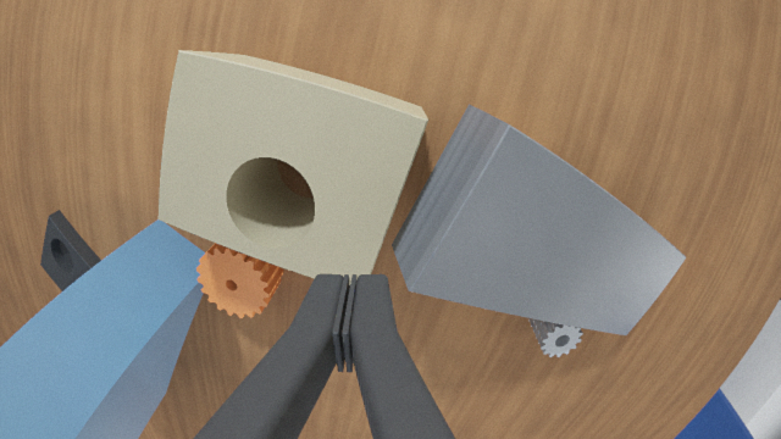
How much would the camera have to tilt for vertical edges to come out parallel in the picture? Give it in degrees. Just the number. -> 67
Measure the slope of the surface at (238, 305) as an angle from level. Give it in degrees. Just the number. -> 0
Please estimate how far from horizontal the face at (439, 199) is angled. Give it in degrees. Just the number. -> 74
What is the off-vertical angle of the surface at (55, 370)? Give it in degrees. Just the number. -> 0
